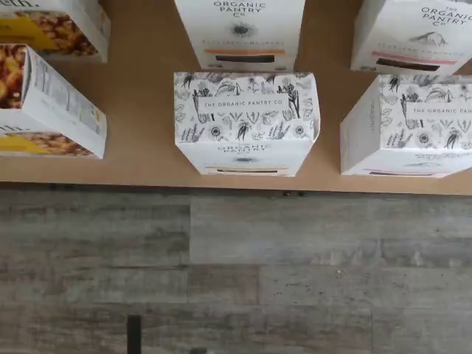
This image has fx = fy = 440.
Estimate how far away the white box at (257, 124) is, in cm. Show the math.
Actual span ≈ 12.4 cm
Endpoints: (174, 124), (320, 124)
Apparent span = 320 - 174 = 146 px
Depth = focal length × actual span / apparent span = 440 × 12.4 / 146 = 37.4 cm
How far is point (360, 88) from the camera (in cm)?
56.3
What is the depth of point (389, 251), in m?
0.608
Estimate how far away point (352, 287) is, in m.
0.602
